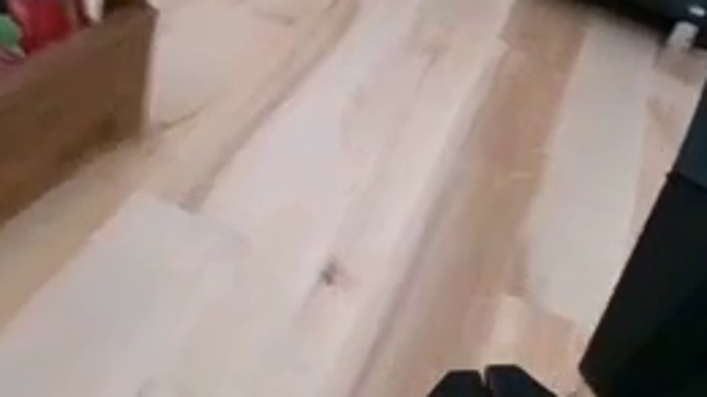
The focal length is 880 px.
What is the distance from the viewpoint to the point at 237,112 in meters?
0.362

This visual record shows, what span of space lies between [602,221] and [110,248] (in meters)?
0.201

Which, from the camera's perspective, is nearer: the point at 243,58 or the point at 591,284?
the point at 591,284

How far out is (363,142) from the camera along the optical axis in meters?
0.367

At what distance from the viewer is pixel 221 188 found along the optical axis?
32.3 cm

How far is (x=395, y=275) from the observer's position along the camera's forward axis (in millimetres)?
309

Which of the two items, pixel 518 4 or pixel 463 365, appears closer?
pixel 463 365

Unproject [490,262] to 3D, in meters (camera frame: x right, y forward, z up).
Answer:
(0.052, 0.328, -0.024)

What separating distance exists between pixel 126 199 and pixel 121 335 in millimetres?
61

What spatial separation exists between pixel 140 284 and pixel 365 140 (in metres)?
0.128

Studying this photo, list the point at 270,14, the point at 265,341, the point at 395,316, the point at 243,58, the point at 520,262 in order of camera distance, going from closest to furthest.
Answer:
the point at 265,341 → the point at 395,316 → the point at 520,262 → the point at 243,58 → the point at 270,14

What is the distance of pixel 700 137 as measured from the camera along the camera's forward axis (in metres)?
0.141

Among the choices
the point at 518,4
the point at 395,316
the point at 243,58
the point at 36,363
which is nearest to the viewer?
the point at 36,363

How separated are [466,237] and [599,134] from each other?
0.416 ft

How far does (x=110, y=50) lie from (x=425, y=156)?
5.39 inches

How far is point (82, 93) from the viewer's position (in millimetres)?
294

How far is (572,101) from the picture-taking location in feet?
1.454

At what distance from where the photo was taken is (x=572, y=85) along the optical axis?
45.6cm

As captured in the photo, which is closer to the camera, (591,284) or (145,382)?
(145,382)

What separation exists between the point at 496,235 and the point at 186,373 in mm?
141

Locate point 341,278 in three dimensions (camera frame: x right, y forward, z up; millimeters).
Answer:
(-4, 301, -28)

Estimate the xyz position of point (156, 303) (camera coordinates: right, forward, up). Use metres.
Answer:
(-0.060, 0.272, -0.032)

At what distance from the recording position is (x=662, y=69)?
19.86 inches
